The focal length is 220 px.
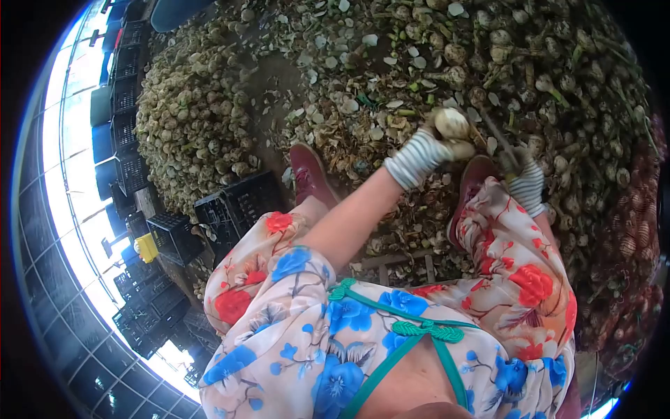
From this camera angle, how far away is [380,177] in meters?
0.301

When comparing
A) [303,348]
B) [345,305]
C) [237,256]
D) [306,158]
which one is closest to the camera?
[303,348]

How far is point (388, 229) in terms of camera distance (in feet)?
2.035

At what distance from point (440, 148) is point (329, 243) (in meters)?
0.205

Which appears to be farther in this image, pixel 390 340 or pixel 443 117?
pixel 443 117

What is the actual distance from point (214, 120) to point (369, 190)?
0.781m

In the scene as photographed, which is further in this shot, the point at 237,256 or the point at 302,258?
the point at 237,256

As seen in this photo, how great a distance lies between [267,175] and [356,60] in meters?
0.514

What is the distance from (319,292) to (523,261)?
0.809 ft

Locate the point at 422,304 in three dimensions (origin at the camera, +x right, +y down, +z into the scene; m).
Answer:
(0.078, 0.100, 0.206)

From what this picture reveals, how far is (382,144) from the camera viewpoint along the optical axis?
504mm

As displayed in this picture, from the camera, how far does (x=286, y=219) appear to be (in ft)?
1.537

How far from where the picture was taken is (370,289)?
0.785ft

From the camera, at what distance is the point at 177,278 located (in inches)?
74.44

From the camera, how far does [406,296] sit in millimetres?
219

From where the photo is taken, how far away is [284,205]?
2.517 ft

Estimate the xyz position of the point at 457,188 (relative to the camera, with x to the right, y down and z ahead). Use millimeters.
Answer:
(275, -58, 500)

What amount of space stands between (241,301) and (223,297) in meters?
0.032

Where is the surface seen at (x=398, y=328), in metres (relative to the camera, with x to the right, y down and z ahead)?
(0.046, 0.110, 0.176)

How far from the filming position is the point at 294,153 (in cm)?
55.7

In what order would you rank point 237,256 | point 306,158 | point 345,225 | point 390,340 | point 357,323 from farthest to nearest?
1. point 306,158
2. point 237,256
3. point 345,225
4. point 357,323
5. point 390,340

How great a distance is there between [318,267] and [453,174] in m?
0.407

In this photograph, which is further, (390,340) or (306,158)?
(306,158)
